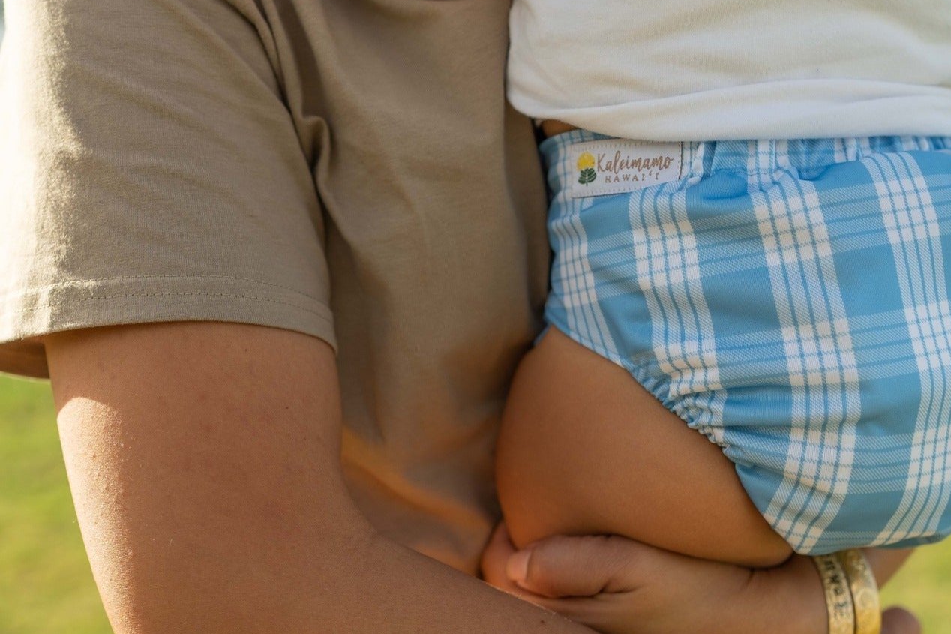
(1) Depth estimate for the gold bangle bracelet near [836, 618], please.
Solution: 71 cm.
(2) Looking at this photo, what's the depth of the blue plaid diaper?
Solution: 63 cm.
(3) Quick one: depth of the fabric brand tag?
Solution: 67 cm.
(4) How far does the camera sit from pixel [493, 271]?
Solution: 67 cm.
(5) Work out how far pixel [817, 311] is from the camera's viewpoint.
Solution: 63 cm.
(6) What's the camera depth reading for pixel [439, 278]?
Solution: 66 cm.
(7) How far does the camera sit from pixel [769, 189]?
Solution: 64 cm.
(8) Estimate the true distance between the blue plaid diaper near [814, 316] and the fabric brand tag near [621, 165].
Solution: 10 cm.
